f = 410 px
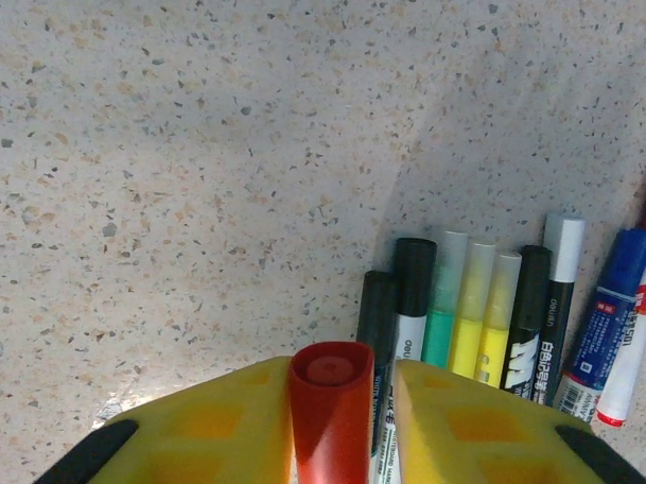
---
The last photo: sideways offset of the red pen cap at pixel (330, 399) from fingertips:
0.1 in to the left.
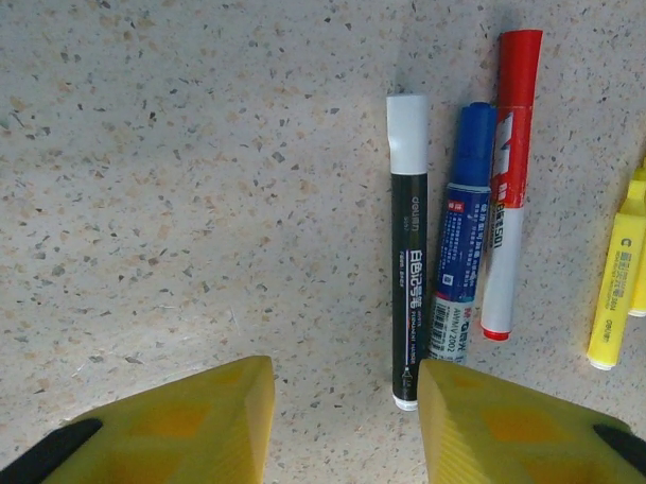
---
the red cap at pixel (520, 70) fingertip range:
5.9 in.
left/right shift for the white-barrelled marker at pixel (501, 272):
2.9 in to the right.
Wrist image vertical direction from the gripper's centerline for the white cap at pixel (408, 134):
Up.
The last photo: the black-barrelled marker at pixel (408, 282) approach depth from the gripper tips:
3.1 in.
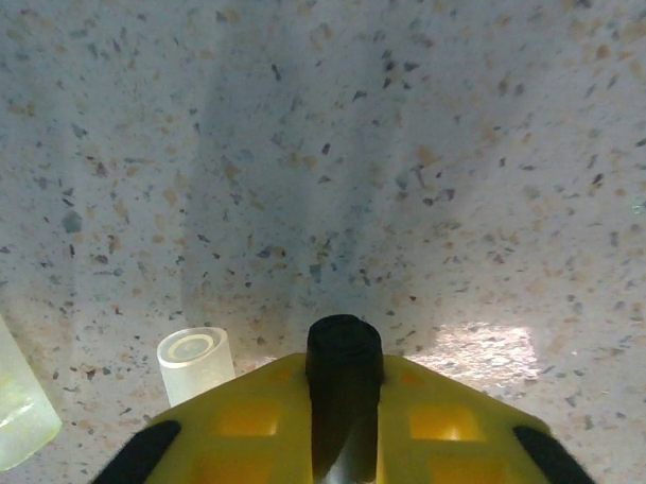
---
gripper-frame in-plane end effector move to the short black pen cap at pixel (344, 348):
0.0 in to the left and 0.7 in up.
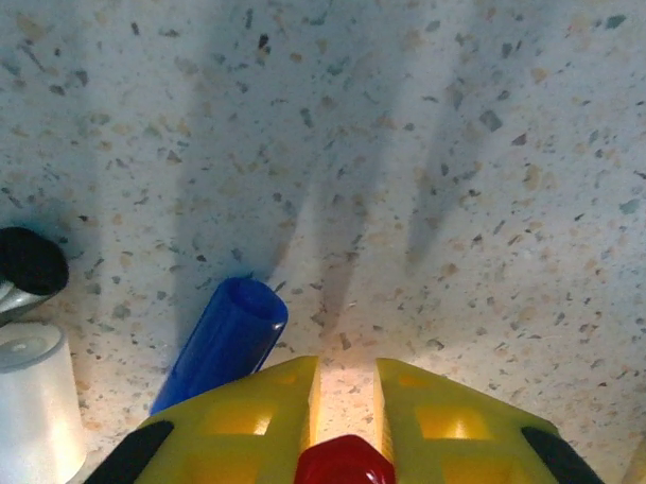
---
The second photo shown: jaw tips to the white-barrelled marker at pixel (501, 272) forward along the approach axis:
3.9 in.
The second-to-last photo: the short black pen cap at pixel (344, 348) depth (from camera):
3.1 in.
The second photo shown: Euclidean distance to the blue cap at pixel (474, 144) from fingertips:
4.7 in.
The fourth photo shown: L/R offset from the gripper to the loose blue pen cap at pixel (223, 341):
0.9 in to the left.
